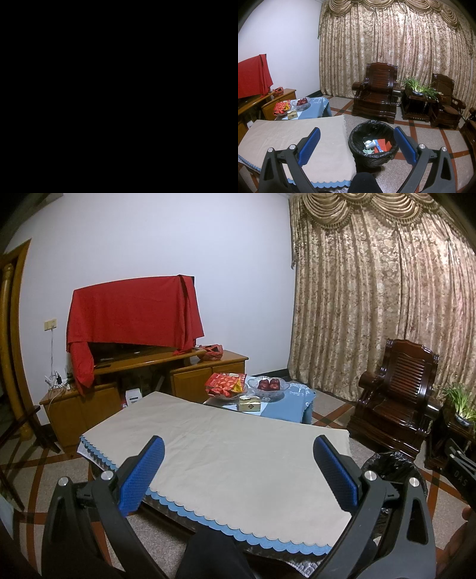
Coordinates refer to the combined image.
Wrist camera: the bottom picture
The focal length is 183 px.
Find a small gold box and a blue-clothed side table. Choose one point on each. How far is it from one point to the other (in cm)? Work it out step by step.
Small gold box: pixel (250, 403), depth ≈ 99.9 cm
Blue-clothed side table: pixel (286, 403), depth ≈ 110.5 cm
Offset across the image ≈ 22.9 cm
Depth offset = 110.5 - 99.9 = 10.6 cm
Distance = sqrt(offset across the image^2 + depth offset^2) = sqrt(22.9^2 + 10.6^2) = 25.2 cm
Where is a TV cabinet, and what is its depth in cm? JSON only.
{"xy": [134, 383], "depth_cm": 147.6}
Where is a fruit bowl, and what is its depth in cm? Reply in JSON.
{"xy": [269, 387], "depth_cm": 113.8}
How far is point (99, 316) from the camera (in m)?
1.076
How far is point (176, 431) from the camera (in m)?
0.822
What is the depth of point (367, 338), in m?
1.877
